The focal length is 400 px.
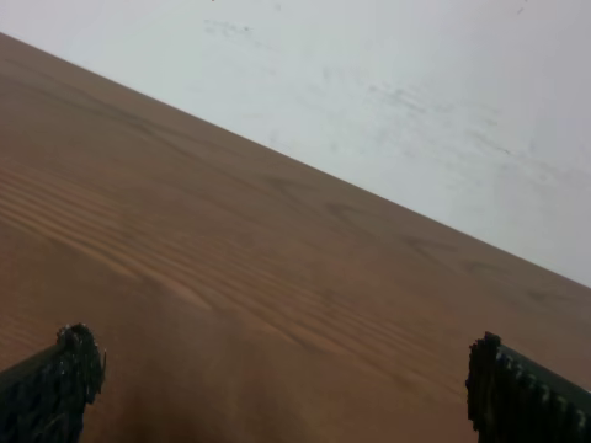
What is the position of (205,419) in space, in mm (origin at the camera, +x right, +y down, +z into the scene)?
(-55, 120, 241)

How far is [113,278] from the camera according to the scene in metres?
0.296

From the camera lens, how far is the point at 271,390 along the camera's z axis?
0.903 feet

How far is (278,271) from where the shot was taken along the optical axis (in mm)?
381

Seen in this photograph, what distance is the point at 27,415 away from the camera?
0.074 metres

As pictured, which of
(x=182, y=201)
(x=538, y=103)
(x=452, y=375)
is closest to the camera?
(x=452, y=375)

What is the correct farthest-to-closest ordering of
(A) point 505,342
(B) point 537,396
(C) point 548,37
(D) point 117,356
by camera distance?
(C) point 548,37, (A) point 505,342, (D) point 117,356, (B) point 537,396

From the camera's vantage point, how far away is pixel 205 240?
0.372 metres

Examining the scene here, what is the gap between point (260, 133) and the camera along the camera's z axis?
59.2 cm

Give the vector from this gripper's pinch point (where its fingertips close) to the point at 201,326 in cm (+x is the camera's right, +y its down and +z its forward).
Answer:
(-6.6, 4.4, 19.9)

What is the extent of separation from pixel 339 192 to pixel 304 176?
2.13 inches

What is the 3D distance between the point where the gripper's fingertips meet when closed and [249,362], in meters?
0.204

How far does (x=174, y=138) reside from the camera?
0.509 meters

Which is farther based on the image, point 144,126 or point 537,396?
point 144,126

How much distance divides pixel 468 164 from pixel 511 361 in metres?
0.551

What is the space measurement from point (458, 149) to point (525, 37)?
155mm

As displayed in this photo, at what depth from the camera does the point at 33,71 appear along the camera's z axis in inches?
19.79

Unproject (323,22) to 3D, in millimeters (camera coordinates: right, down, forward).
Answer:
(35, -255, 511)

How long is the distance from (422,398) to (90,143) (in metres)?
0.410

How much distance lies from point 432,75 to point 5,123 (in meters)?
0.502

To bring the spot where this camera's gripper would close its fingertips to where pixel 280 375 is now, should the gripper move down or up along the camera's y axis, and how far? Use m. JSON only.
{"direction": "down", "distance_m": 0.077}

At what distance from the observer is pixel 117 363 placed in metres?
0.246

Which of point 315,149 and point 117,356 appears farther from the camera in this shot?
point 315,149

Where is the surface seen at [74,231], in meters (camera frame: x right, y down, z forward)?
(-0.179, 0.008, 0.316)

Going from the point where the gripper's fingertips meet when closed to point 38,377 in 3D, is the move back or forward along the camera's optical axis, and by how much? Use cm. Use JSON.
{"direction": "back", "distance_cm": 1.8}

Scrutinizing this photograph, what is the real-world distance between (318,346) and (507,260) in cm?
42.2

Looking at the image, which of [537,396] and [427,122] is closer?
[537,396]
